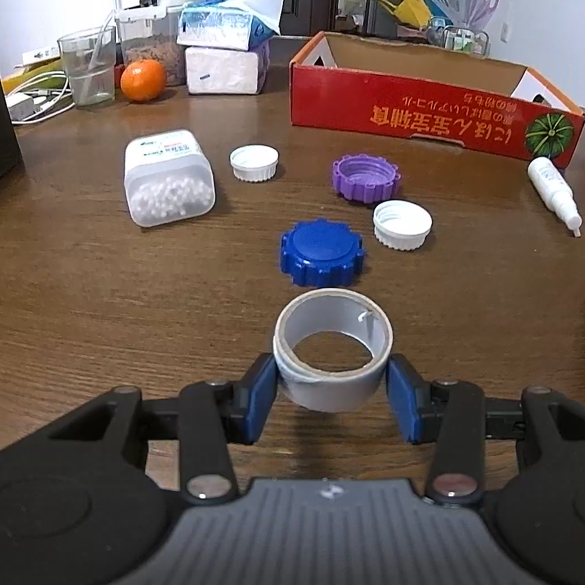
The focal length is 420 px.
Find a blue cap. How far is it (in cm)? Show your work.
Location: (322, 252)
Edge pixels: (281, 251), (364, 254)
Size in the image = √((364 - 281)² + (254 - 251)²) = 83 px
Real size ≈ 5.1 cm
Depth = focal length × real size / size in the image = 420 × 5.1 / 83 = 25.8 cm
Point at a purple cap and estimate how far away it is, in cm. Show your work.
Location: (365, 179)
Edge pixels: (332, 172), (398, 184)
Size in the image = √((398 - 332)² + (184 - 172)²) = 67 px
Real size ≈ 5.3 cm
Depth = focal length × real size / size in the image = 420 × 5.3 / 67 = 33.2 cm
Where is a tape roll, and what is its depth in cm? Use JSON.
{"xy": [350, 313], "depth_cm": 16.5}
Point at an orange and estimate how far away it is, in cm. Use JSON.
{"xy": [143, 80], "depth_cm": 47.4}
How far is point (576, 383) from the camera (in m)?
0.210
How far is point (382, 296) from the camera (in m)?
0.257
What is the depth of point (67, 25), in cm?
214.2
